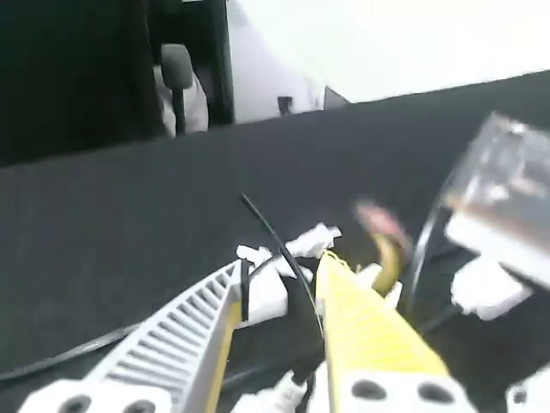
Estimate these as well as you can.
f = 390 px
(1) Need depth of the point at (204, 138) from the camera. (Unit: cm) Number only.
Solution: 42.5
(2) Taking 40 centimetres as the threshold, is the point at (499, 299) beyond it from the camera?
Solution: No.
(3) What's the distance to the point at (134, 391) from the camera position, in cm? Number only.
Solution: 7.1
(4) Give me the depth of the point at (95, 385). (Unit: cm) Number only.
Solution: 7.3
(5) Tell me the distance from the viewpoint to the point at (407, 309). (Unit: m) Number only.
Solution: 0.247
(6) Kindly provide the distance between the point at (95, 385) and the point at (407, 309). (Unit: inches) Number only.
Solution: 8.4
